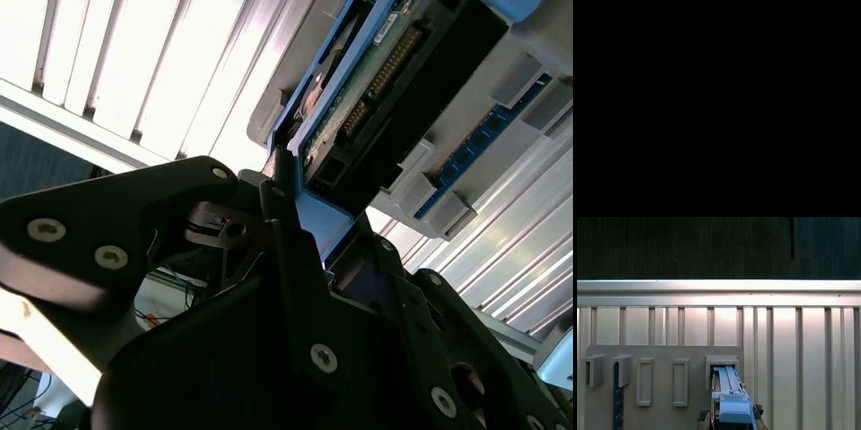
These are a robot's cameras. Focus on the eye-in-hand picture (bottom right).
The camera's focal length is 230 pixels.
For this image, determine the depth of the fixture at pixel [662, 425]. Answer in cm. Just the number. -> 28.8
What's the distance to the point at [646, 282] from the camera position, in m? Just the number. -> 0.303
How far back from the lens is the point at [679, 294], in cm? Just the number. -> 30.5
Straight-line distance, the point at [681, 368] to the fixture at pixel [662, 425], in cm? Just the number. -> 7.9
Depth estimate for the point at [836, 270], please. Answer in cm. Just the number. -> 113.6
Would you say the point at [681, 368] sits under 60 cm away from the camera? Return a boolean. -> True
